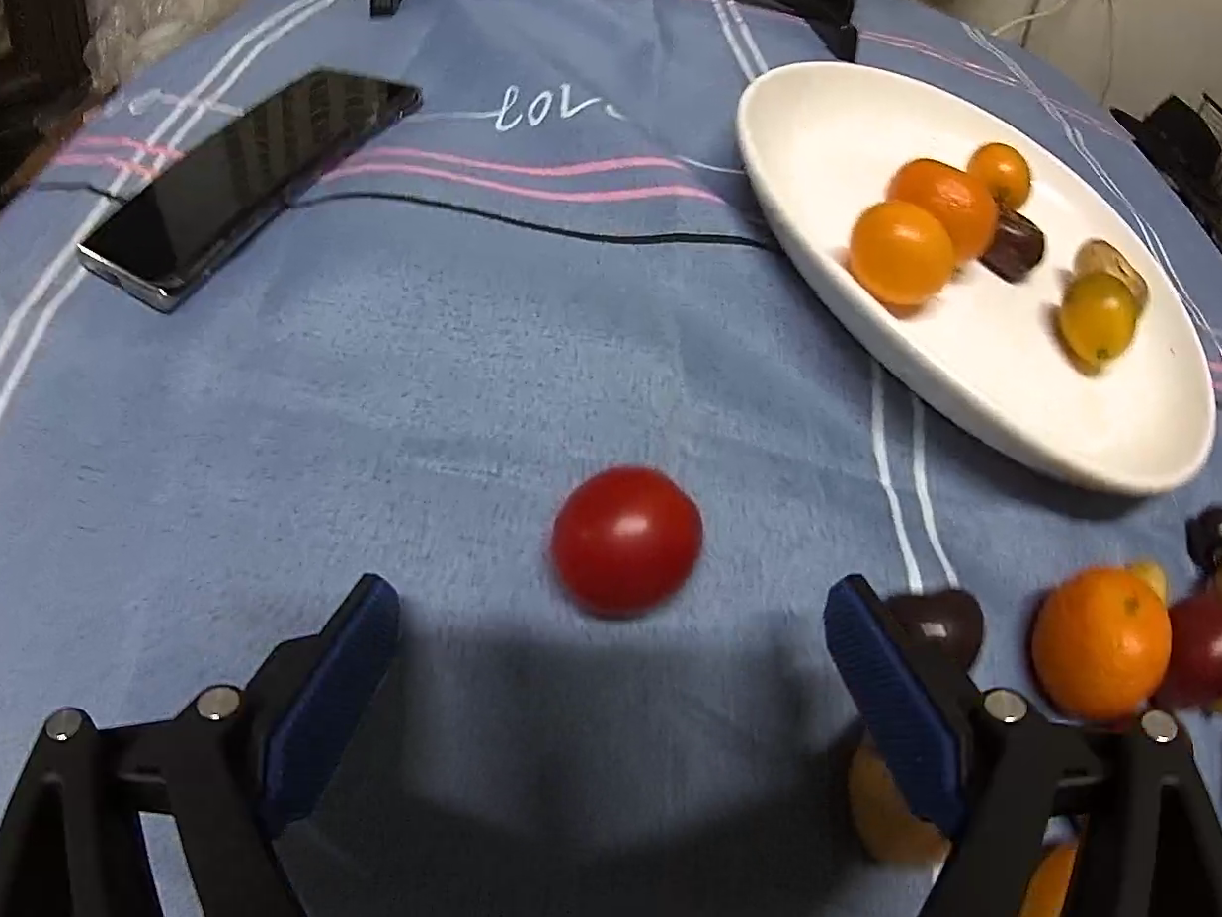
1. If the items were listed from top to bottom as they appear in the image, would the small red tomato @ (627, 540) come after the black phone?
yes
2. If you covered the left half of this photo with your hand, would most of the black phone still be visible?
no
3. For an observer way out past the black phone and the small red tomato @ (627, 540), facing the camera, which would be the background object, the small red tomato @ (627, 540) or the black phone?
the small red tomato
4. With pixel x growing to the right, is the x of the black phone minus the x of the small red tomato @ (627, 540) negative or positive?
negative
